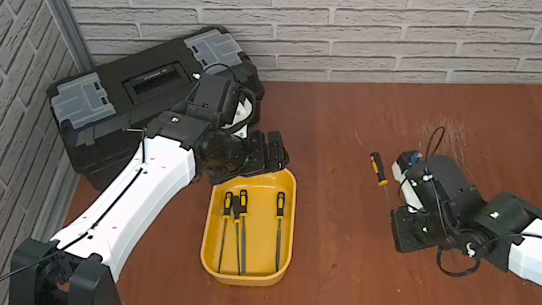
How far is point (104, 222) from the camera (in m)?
0.486
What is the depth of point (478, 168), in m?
1.095
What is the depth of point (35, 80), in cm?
100.0
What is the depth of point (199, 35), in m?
1.081
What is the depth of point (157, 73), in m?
1.007
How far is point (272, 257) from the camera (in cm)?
93.6
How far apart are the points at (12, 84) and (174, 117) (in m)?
0.495
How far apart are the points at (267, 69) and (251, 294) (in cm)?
57.9
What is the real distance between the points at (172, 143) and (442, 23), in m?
0.783
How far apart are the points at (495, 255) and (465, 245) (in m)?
0.034
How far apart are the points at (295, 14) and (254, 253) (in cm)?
54.1
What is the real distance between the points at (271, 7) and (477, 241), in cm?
73.0
